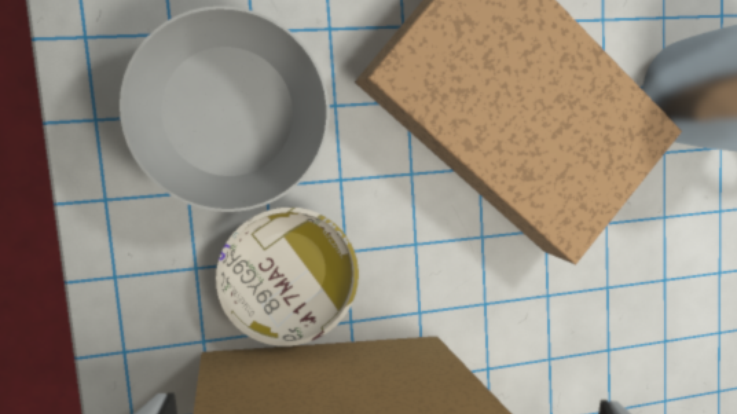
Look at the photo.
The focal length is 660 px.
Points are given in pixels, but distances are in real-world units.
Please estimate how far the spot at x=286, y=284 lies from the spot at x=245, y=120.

105 mm

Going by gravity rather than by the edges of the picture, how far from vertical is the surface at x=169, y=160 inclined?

23°

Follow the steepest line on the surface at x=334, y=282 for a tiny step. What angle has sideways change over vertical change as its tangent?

51°

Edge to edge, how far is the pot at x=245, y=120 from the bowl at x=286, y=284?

12 mm

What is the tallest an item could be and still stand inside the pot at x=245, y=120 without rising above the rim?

48 mm

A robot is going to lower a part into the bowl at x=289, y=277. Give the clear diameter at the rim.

80 mm

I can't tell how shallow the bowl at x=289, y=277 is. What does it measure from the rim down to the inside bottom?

19 mm

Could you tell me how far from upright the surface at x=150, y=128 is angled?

22°

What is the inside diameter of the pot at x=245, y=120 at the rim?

105 mm

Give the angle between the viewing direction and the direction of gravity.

14°

